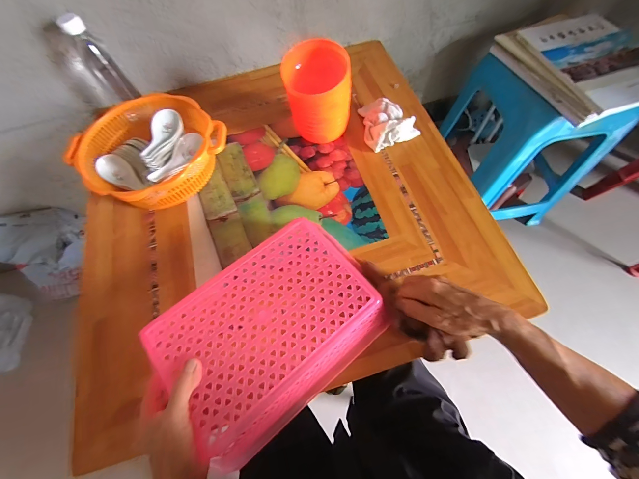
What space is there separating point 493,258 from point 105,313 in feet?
1.978

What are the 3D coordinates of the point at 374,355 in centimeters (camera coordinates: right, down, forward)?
(7.7, 16.5, 39.4)

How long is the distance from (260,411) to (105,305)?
1.002 feet

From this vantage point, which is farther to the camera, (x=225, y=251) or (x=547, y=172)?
(x=547, y=172)

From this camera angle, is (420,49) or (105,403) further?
(420,49)

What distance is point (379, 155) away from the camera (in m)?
0.527

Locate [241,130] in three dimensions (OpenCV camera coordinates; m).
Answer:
(-0.158, -0.220, 0.562)

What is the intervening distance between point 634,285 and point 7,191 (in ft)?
6.169

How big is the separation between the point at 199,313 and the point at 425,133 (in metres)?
0.498

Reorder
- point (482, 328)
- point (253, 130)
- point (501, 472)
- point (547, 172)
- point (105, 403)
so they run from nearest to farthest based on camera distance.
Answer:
point (482, 328) → point (501, 472) → point (105, 403) → point (253, 130) → point (547, 172)

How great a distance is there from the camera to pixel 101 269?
451 millimetres

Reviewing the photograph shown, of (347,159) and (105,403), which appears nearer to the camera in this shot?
(105,403)

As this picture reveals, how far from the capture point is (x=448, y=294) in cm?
31.7

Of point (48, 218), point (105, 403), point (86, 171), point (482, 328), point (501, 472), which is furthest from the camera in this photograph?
point (48, 218)

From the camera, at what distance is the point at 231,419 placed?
288 mm

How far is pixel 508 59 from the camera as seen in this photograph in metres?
0.637

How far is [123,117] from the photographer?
52.6cm

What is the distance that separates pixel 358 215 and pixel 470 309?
23.1 cm

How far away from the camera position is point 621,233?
1.064 meters

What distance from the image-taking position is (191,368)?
0.302 metres

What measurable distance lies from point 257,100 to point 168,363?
530 millimetres

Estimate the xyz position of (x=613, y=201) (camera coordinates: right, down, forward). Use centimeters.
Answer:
(109.7, -14.2, 103.5)

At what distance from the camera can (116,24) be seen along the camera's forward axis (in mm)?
504
